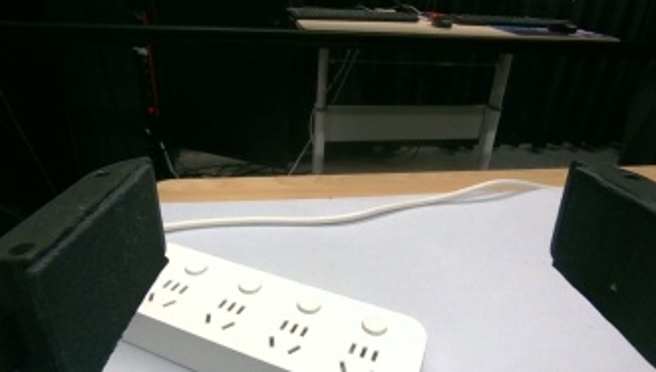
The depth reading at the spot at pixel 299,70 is 2.2 m.
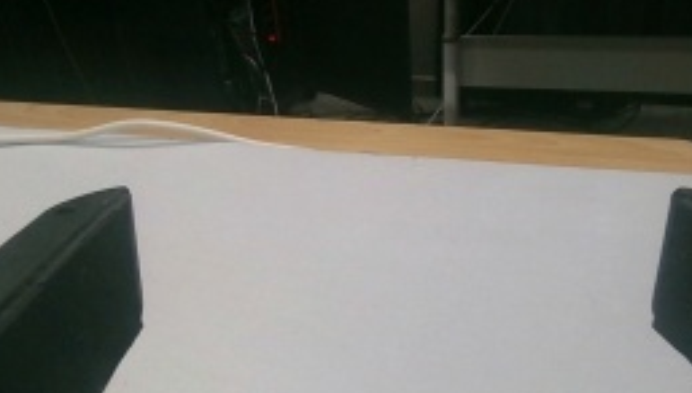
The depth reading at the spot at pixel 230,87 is 1.8 m.
